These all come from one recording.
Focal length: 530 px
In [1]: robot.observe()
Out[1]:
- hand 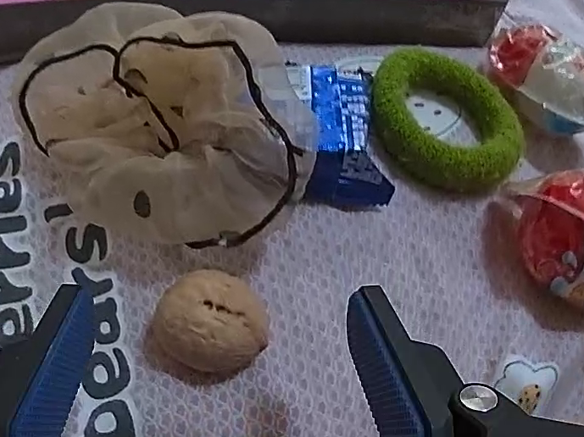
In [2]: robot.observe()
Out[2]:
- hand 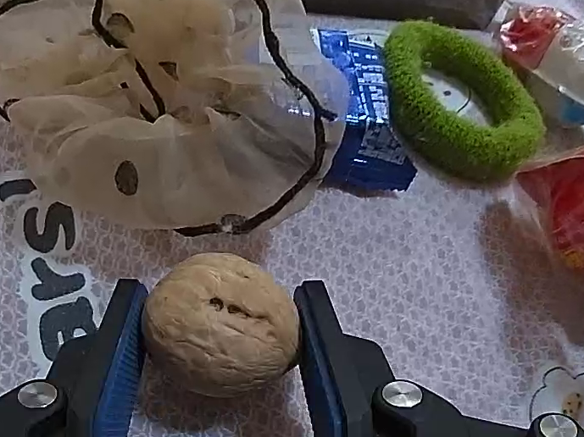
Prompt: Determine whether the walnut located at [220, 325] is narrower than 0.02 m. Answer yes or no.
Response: no

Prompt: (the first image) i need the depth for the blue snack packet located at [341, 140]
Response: 0.189 m

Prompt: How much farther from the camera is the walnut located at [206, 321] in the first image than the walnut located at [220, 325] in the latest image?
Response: 0.047 m

